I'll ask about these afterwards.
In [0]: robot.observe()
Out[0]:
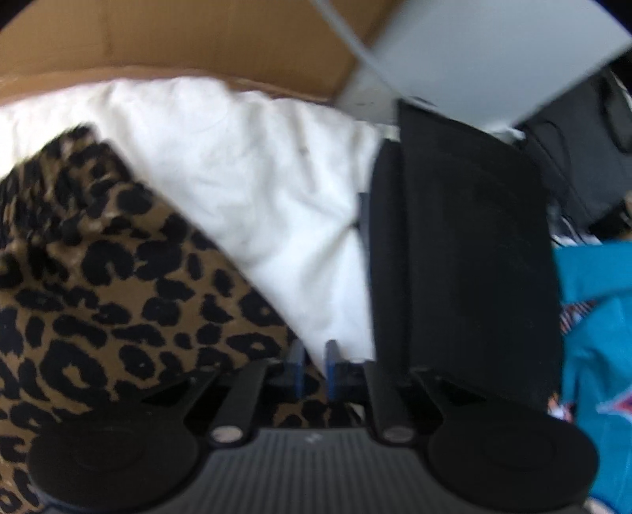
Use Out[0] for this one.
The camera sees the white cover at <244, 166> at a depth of one hundred eighty-six millimetres.
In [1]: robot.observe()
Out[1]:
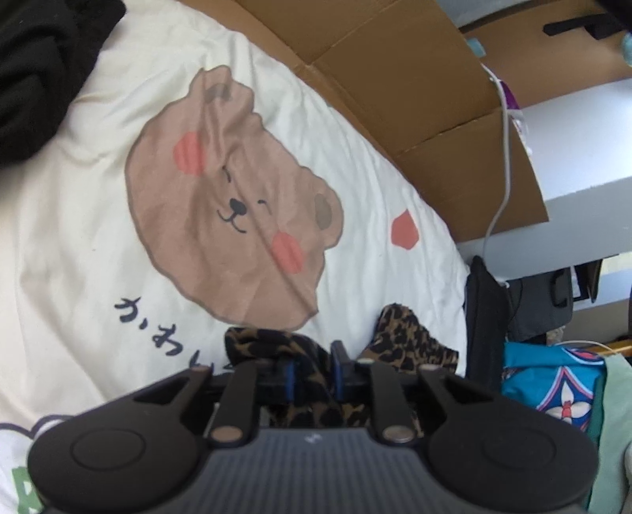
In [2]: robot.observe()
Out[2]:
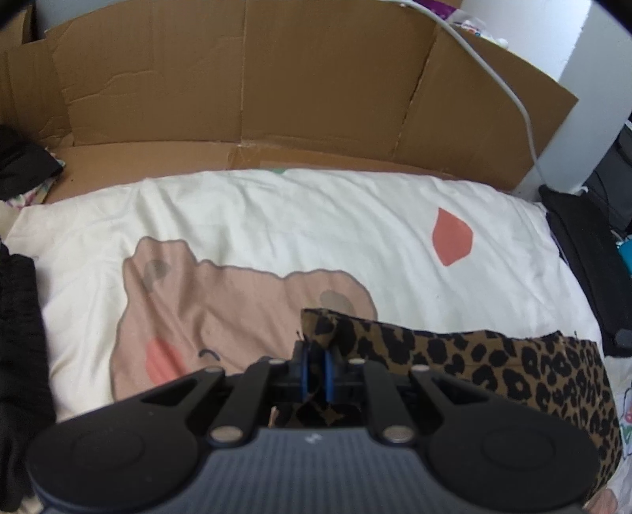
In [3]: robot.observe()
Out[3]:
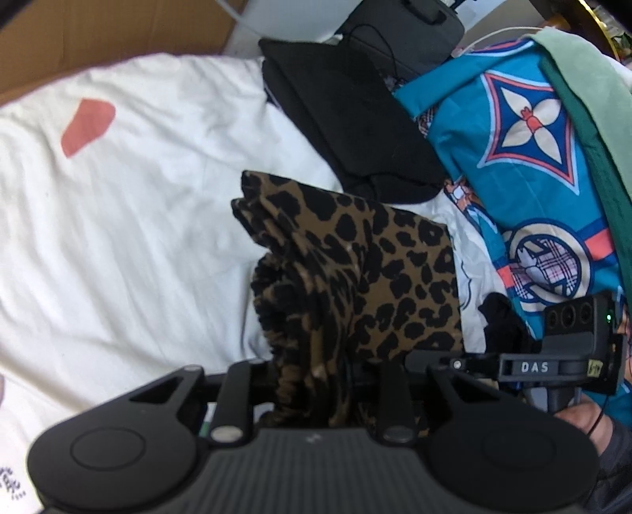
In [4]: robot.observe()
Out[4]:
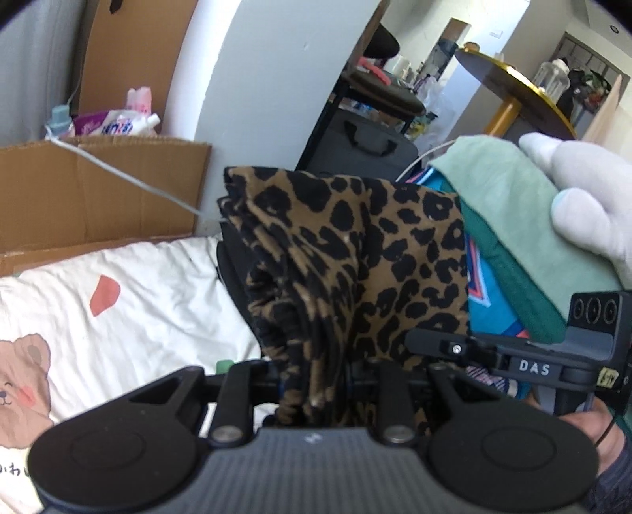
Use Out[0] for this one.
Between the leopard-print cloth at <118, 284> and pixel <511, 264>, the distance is two hundred ninety-eight millimetres.
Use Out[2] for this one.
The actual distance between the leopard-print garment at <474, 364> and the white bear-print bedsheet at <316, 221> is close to one hundred eighty-nine millimetres.
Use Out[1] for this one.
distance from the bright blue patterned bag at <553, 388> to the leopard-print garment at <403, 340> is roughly five hundred fifty-six millimetres
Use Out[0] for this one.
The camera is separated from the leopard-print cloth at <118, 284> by one hundred thirty-one millimetres.
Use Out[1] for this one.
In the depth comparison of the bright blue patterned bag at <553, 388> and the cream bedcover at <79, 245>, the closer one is the cream bedcover.
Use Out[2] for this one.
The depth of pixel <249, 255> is two hundred forty-three millimetres.
